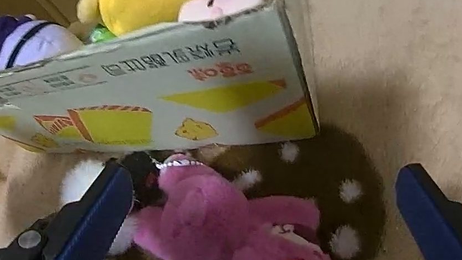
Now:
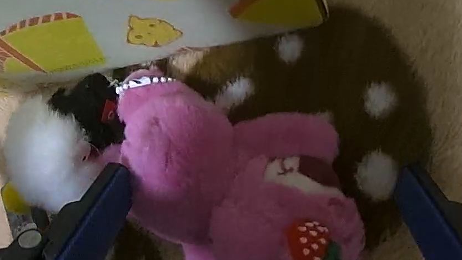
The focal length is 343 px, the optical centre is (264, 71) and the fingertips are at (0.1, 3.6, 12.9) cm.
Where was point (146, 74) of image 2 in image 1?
[185, 157]
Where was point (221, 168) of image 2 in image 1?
[242, 225]
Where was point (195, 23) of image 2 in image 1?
[229, 129]
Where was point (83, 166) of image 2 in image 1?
[128, 217]
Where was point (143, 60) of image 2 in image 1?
[178, 147]
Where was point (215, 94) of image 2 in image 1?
[233, 178]
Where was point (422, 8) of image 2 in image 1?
[385, 128]
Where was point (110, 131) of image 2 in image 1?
[150, 195]
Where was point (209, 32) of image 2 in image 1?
[236, 135]
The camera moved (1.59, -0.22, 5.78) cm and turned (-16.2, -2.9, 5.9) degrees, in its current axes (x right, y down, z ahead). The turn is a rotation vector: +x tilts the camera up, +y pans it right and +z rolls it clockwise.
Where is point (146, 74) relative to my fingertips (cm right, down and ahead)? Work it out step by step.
Same point in image 1: (185, 157)
Lens distortion: small
Without the rotation = (185, 157) rotated by (16.2, 2.9, -5.9) degrees = (209, 64)
Parallax in x = 209 − 146 = 63 px
Pixels from centre = 209 − 264 = -55 px
Depth = (focal length × move right − pixels from centre × move ahead) ÷ parallax = (343 × 1.59 − (-55) × 5.78) ÷ 63 = (545.37 − (-317.9)) ÷ 63 = 863.27 ÷ 63 = 13.7 cm
Right of the camera ≈ -4.9 cm
Down from the camera ≈ 0.1 cm
Offset = (right, down, depth) − fingertips = (-4.9, 0.1, 13.7) − (0.1, 3.6, 12.9) = (-5.0, -3.5, 0.8) cm
Between the fingers? no
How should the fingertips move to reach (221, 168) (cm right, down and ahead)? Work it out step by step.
Same point in image 1: (242, 225)
Lens distortion: large, but it has little effect on this depth
Without the rotation = (242, 225) rotated by (16.2, 2.9, -5.9) degrees = (270, 120)
Parallax in x = 270 − 221 = 49 px
Pixels from centre = 270 − 264 = 6 px
Depth = (focal length × move right − pixels from centre × move ahead) ÷ parallax = (343 × 1.59 − 6 × 5.78) ÷ 49 = (545.37 − 34.68) ÷ 49 = 510.69 ÷ 49 = 10.4 cm
Right of the camera = (x − centre x) × depth ÷ focal length = (221 − 264) × 10.4 ÷ 343 = -1.3 cm
Down from the camera = (y − centre y) × depth ÷ focal length = (168 − 71) × 10.4 ÷ 343 = 2.9 cm
Offset = (right, down, depth) − fingertips = (-1.3, 2.9, 10.4) − (0.1, 3.6, 12.9) = (-1.4, -0.7, -2.5) cm
Between the fingers? maybe
